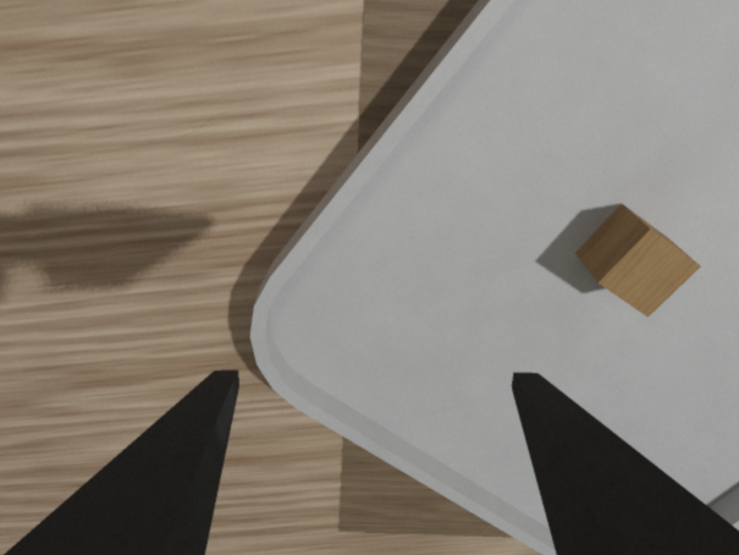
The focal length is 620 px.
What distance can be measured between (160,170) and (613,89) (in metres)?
0.20

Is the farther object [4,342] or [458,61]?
[4,342]

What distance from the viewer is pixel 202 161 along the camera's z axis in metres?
0.28

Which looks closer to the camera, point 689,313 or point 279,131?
point 279,131

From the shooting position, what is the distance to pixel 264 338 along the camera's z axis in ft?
0.99

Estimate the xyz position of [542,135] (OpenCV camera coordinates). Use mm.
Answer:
(77, -63, 276)

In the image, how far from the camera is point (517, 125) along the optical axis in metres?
0.27

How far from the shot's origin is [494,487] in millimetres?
372

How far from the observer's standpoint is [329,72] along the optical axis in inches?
10.40

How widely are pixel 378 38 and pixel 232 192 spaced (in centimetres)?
9.6

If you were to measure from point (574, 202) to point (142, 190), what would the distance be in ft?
0.67

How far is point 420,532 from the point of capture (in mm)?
393

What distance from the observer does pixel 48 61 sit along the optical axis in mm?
259

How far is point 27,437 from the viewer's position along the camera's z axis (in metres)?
0.35

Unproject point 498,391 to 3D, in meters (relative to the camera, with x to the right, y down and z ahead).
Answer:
(0.071, 0.062, 0.340)

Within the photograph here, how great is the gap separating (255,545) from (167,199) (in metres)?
0.24
